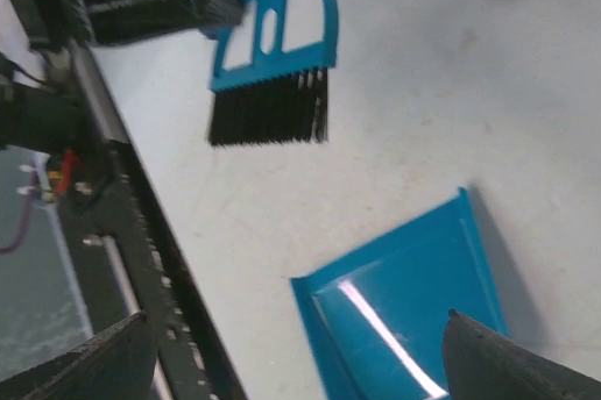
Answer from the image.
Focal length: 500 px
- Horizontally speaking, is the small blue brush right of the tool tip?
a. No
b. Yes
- a.
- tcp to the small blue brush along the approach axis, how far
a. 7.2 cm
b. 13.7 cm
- b.
